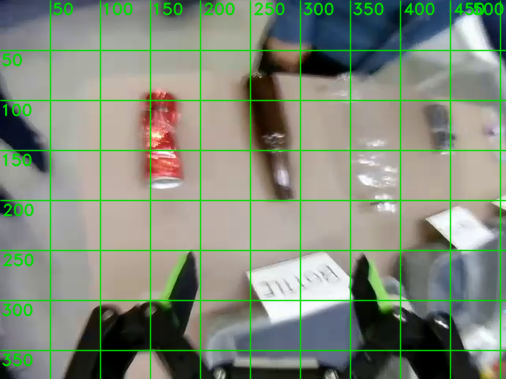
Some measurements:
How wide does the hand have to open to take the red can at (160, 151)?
Around 4.6 cm, I'd say.
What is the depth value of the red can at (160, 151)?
Somewhere near 35.7 cm.
